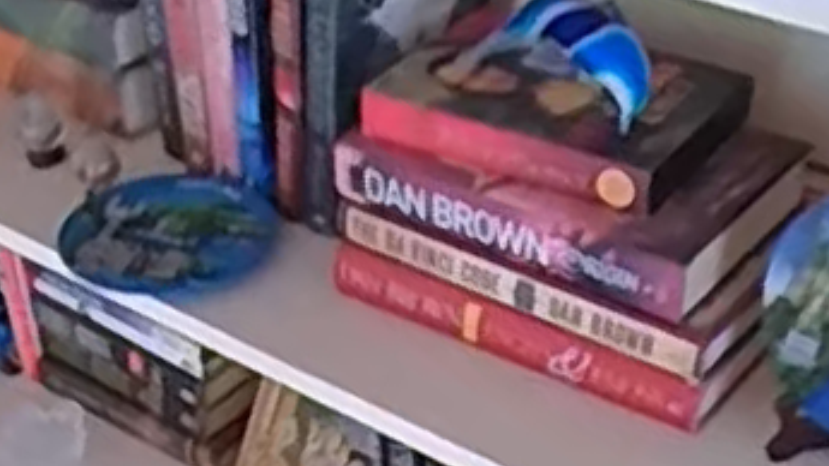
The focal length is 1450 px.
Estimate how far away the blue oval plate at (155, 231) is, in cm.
97.0
